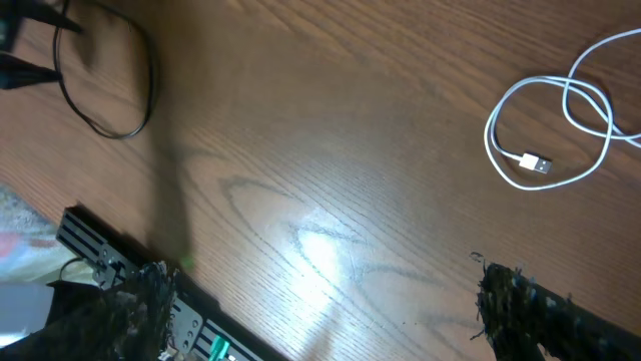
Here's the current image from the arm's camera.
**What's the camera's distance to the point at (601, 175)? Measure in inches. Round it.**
12 in

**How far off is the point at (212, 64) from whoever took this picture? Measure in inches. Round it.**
17 in

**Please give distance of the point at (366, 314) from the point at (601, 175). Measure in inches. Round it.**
11 in

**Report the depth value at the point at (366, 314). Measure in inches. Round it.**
16 in

